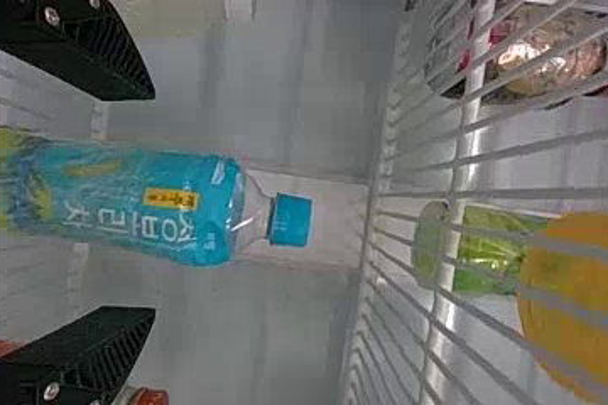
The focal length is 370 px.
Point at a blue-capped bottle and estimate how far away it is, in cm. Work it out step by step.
Pixel: (174, 206)
Edge pixels: (138, 250), (151, 151)
Apparent size = sqrt((151 - 138)^2 + (250 - 151)^2) = 100 px
True size ≈ 5.6 cm
Distance = focal length * true size / apparent size = 370 * 5.6 / 100 = 20.7 cm
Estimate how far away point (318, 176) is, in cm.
37.7
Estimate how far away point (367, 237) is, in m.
0.360
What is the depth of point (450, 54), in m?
0.240
